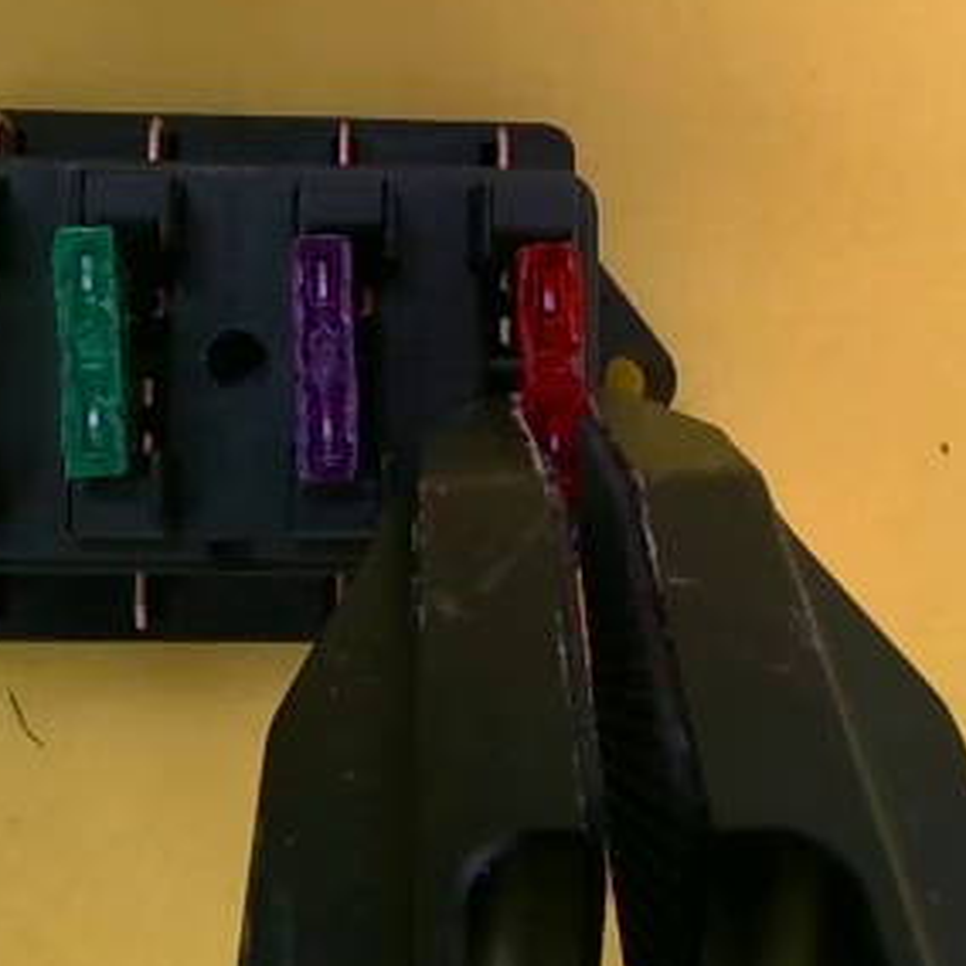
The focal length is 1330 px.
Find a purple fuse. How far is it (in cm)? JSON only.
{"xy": [318, 256], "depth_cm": 12.2}
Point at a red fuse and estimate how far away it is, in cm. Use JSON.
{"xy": [552, 280], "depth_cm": 11.6}
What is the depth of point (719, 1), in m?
0.147
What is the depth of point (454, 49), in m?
0.145
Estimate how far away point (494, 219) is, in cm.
12.4
